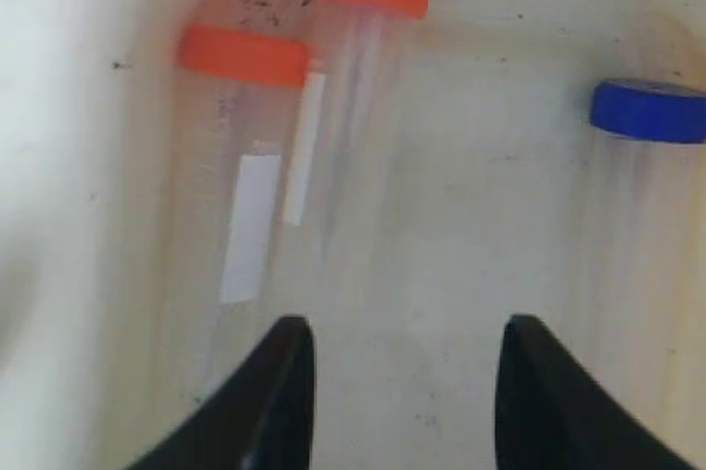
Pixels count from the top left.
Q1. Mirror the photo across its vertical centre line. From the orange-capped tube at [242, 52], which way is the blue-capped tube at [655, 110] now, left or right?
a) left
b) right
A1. a

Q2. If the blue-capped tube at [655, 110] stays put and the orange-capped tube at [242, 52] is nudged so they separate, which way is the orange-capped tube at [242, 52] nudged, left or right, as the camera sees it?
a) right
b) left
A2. b

